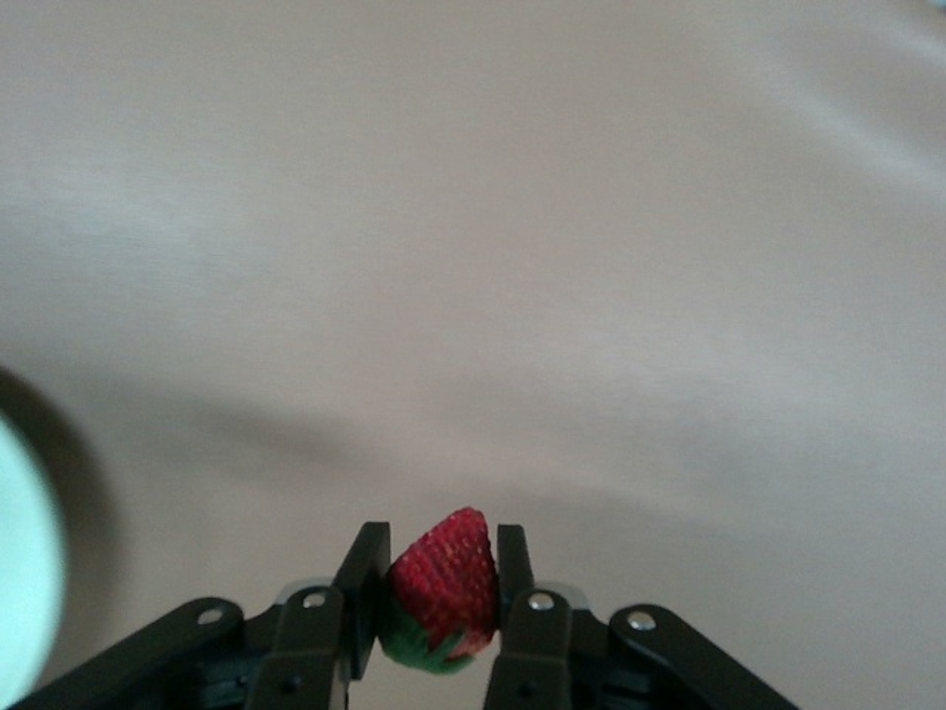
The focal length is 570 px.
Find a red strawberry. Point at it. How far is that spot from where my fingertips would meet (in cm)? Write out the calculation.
Where the fingertips would meet: pixel (441, 578), depth ≈ 16.4 cm
Red strawberry: pixel (441, 590), depth ≈ 12.7 cm
Forward = object depth − fingertip depth = 12.7 − 16.4 = -3.7 cm
Right of the fingertips ≈ 0.2 cm
Down from the fingertips ≈ -1.1 cm
Total distance = √(forward² + right² + down²) = √((-3.7)² + 0.2² + (-1.1)²) = 3.9 cm
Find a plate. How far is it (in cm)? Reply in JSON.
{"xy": [22, 568], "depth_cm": 24.8}
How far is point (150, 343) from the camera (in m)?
0.26
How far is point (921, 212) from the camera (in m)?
0.28
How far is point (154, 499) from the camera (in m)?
0.26
